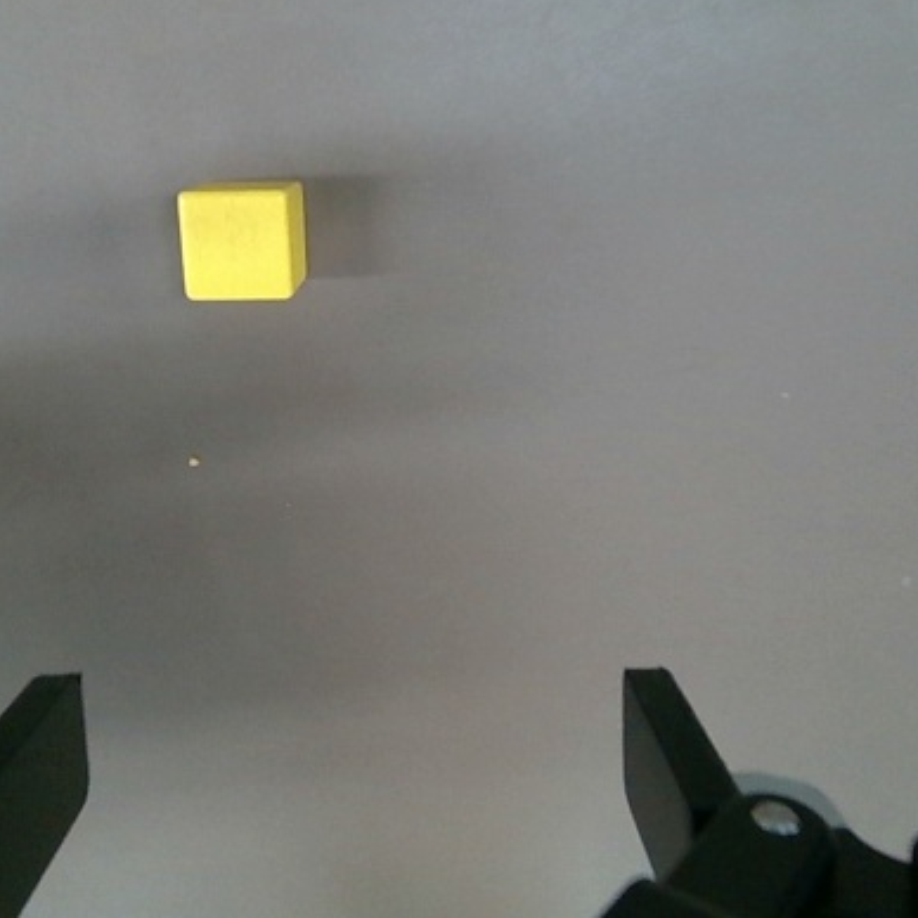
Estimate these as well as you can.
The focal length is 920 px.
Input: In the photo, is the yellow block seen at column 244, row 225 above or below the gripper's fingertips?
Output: In the photo, the yellow block seen at column 244, row 225 is above the gripper's fingertips.
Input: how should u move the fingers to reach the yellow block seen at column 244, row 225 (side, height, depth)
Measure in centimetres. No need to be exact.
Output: It's 6 centimeters left, 9 centimeters up and 26 centimeters forward.
